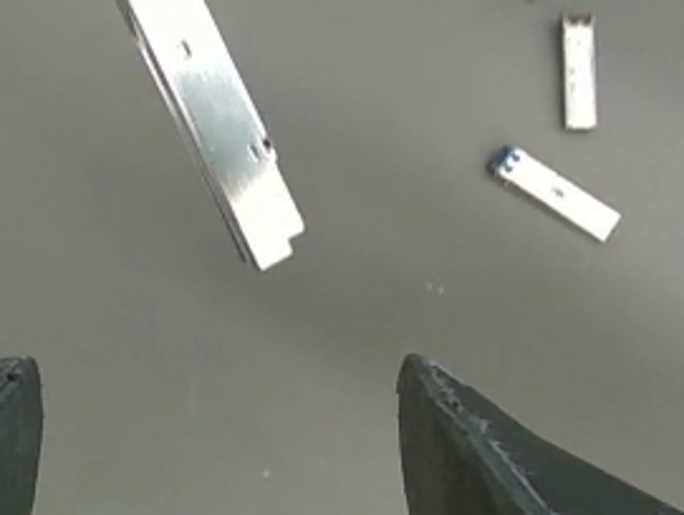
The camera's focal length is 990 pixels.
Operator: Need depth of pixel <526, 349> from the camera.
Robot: Close to 0.442 m.
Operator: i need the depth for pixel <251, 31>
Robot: Somewhere near 0.481 m.
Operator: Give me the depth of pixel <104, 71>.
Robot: Estimated at 0.472 m.
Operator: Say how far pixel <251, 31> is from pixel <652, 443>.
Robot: I'd say 0.260 m.
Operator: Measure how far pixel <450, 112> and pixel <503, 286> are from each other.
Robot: approx 0.086 m
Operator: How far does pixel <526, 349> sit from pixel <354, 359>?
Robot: ~0.074 m
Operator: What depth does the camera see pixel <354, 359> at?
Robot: It's about 0.439 m away.
